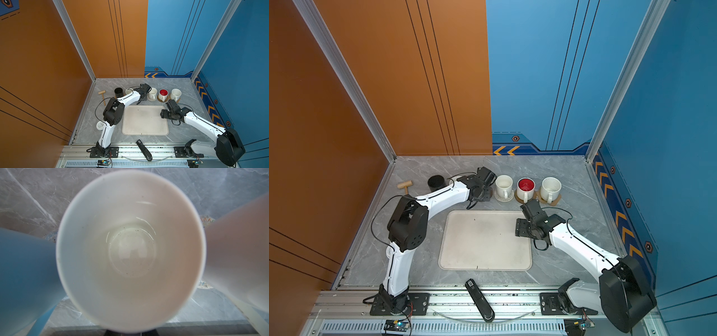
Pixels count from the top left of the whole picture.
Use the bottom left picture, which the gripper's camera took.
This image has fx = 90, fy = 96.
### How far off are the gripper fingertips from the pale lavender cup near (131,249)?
I estimate 0.063 meters.

